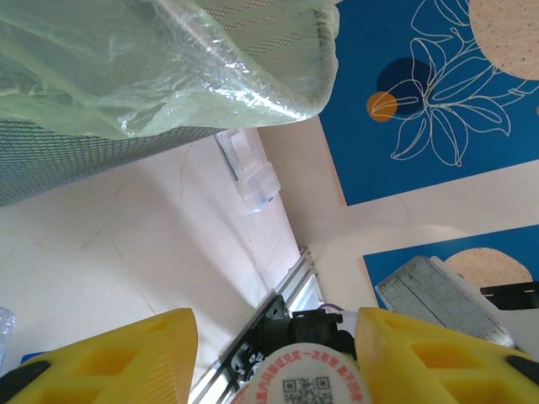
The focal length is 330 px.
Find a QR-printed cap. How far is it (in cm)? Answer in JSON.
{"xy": [298, 383], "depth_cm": 7.7}
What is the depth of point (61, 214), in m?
0.32
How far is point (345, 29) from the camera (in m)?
0.68
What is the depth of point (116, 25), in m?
0.07
